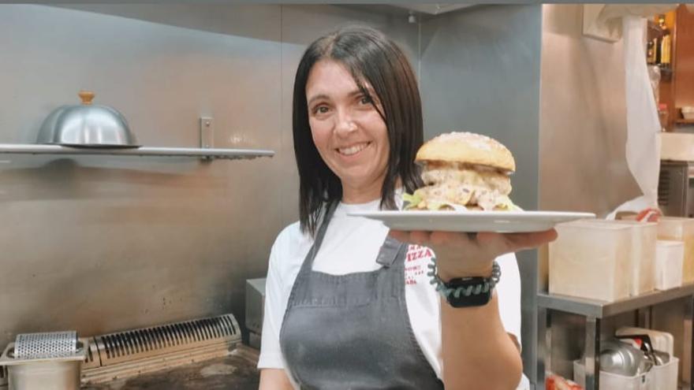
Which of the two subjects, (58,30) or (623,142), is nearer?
(58,30)

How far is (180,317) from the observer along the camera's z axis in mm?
2270

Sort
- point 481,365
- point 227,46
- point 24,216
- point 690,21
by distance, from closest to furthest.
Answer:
point 481,365 < point 24,216 < point 227,46 < point 690,21

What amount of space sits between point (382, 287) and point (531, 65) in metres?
1.41

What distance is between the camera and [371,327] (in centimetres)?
117

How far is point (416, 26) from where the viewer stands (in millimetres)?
2896

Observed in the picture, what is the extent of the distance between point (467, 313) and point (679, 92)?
305 cm

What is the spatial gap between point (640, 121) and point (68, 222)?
81.2 inches

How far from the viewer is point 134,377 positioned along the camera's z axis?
2002 millimetres

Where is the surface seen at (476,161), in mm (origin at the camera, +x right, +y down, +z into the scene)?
(214, -55, 1029)

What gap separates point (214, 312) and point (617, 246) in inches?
57.1

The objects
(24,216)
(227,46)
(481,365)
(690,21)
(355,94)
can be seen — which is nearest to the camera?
(481,365)

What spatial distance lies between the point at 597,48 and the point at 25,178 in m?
2.13

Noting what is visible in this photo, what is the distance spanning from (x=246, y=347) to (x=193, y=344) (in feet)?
0.65

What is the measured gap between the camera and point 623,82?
260 centimetres

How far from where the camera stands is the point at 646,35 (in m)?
2.52

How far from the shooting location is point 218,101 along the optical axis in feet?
7.61

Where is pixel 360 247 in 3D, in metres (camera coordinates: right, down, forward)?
(0.03, 0.11, 1.28)

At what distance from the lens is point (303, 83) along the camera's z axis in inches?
50.3

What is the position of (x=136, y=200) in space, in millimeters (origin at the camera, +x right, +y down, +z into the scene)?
(-724, 19, 2152)

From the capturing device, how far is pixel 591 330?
2.14 m

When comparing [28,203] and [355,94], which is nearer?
[355,94]

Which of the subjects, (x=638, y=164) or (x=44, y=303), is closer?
(x=44, y=303)
